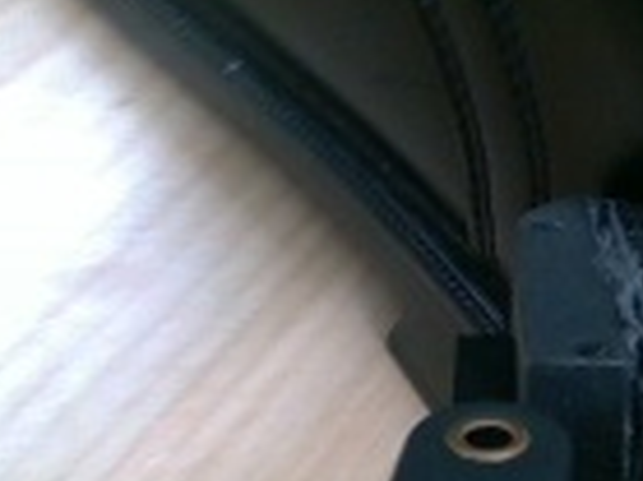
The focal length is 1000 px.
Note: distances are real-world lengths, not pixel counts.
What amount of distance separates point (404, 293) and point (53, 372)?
0.167ft

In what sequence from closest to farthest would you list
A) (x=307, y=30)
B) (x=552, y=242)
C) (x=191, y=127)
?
(x=552, y=242)
(x=307, y=30)
(x=191, y=127)

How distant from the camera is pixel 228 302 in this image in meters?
0.15

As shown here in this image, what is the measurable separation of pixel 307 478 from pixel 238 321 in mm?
25

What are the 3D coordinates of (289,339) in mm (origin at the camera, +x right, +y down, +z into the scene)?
(-4, 15, 151)

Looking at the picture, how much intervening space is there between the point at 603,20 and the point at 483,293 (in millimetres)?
54

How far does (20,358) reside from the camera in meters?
0.14

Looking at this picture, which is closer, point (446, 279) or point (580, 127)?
point (580, 127)

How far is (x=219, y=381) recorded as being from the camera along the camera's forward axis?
0.15 metres

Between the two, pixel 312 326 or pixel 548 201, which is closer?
pixel 548 201

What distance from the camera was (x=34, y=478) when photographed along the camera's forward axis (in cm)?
13.7

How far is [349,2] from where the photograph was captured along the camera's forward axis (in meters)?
0.12

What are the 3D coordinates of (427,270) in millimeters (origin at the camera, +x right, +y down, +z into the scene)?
(16, 4, 143)

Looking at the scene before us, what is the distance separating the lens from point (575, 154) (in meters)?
0.11

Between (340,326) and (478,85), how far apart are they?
5.3 centimetres

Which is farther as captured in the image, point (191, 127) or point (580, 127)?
point (191, 127)

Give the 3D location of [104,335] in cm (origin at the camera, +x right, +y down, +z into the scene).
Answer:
(-2.9, 1.3, 14.5)

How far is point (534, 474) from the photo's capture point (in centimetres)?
6.9

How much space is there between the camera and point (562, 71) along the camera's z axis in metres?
0.10

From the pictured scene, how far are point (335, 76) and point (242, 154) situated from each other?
0.086 feet

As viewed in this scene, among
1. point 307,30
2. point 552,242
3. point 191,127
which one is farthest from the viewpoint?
point 191,127

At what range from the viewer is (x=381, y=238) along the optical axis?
15.0cm

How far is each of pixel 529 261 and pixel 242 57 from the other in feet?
0.23
